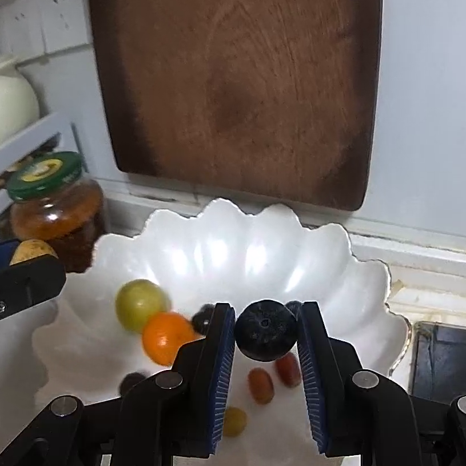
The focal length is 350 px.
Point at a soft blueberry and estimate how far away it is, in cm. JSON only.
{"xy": [266, 329], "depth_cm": 11.6}
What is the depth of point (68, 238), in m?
0.288
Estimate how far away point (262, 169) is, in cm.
30.5
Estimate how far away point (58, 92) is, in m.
0.383
